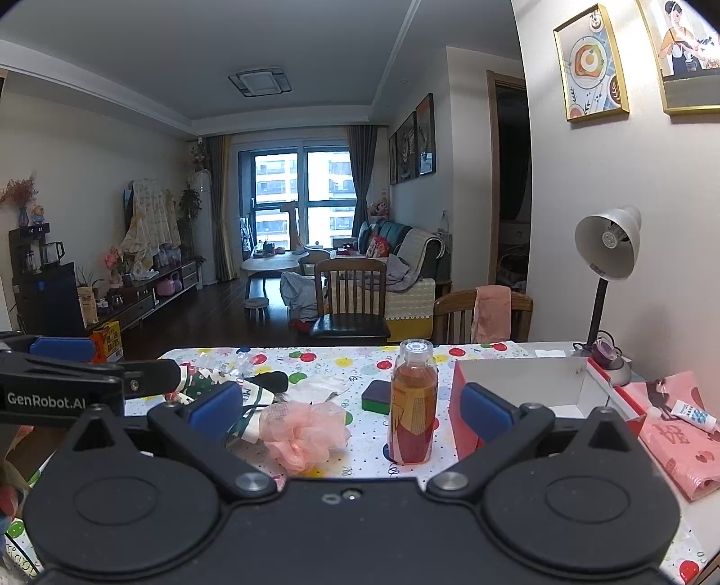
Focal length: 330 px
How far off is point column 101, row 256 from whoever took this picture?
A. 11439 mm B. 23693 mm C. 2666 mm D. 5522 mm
C.

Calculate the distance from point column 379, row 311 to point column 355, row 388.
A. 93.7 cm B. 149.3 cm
B.

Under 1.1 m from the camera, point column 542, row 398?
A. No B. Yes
B.

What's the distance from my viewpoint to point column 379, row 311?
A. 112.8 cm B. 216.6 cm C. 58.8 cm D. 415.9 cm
B.

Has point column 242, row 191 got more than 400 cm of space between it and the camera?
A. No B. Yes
B.

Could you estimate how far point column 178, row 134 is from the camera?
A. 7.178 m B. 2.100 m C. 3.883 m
C.

